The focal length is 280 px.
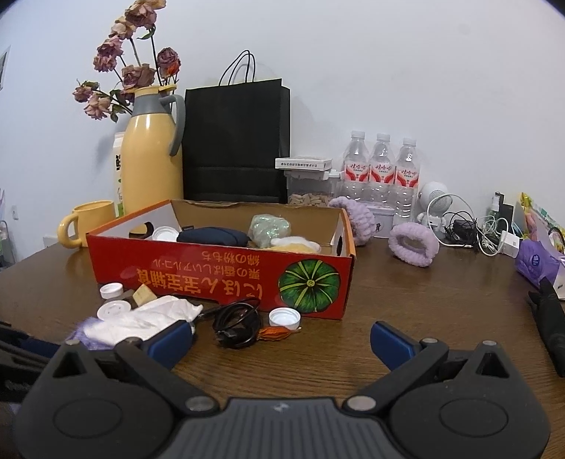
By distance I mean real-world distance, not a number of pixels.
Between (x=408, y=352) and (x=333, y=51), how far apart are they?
27.66 inches

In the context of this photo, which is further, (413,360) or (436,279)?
(436,279)

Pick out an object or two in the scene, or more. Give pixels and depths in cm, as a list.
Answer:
- yellow thermos jug [152, 153]: 48.0 cm
- black paper bag [237, 138]: 58.7 cm

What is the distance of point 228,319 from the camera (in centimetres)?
25.1

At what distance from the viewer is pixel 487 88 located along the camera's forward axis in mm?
504

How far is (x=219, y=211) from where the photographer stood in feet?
1.598

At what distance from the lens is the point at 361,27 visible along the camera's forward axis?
1.777 ft

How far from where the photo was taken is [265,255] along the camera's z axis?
0.252 m

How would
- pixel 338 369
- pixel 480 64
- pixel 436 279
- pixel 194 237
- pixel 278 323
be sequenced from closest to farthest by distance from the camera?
pixel 338 369, pixel 278 323, pixel 194 237, pixel 436 279, pixel 480 64

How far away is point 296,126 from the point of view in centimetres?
65.6

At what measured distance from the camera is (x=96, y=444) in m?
0.031

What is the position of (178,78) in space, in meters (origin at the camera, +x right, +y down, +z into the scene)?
(-0.298, -0.446, 0.672)

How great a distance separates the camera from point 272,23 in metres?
0.582

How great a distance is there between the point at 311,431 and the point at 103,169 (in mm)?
1028

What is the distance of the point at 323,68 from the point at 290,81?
0.300ft

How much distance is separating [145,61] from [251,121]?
1.601 feet

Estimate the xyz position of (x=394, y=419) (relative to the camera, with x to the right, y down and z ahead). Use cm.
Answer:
(2.4, 3.9, 4.4)

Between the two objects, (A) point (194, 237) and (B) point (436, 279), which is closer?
(A) point (194, 237)
